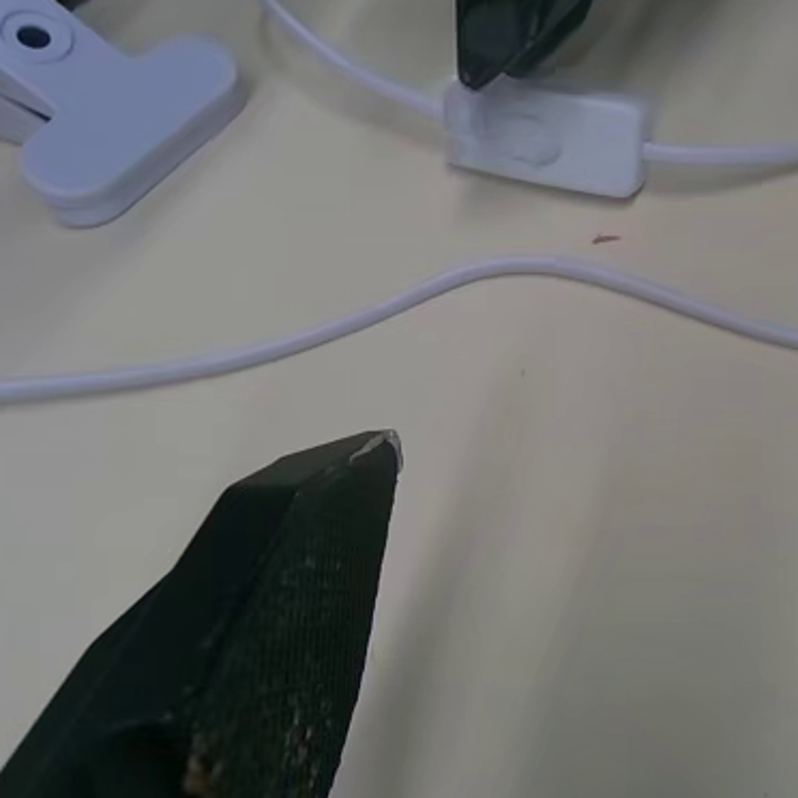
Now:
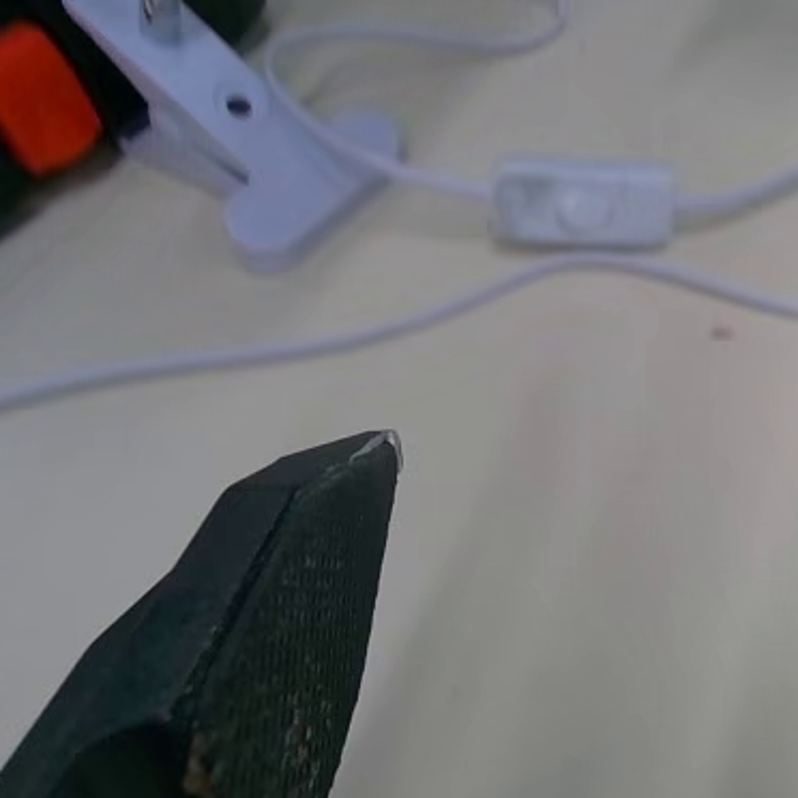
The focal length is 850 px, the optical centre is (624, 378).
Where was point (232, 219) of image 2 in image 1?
[34, 166]
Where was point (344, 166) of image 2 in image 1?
[169, 99]
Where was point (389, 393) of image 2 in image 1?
[211, 340]
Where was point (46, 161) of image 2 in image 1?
out of view
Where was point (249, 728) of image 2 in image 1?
on the gripper
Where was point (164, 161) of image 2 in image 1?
out of view
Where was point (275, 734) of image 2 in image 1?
on the gripper
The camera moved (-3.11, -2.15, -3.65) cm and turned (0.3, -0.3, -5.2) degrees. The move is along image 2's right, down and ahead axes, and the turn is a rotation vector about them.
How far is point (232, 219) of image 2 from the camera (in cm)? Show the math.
Same point in image 1: (34, 166)
Lens distortion: too large to triangulate
Depth ≈ 26.9 cm
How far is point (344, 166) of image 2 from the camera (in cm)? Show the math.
Same point in image 1: (169, 99)
Lens distortion: small
With the camera's turn undone = (169, 99) rotated by (-0.3, 0.3, 5.2) degrees = (202, 65)
Shift in x = 202 - 344 = -142 px
Pixels from centre = 202 - 624 = -422 px
Depth = (focal length · move right - pixels from centre · move ahead) / shift = (850 · (-3.11) - (-422) · (-3.65)) / (-142) = (-2643.5 - 1540.3) / (-142) = -4183.8 / (-142) = 29.5 cm
